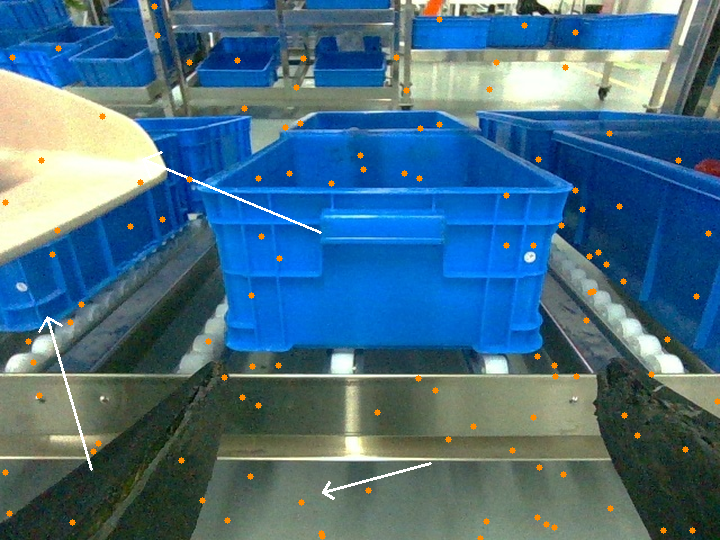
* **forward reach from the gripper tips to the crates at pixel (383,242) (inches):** 10.4
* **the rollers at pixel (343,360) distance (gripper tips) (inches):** 13.4
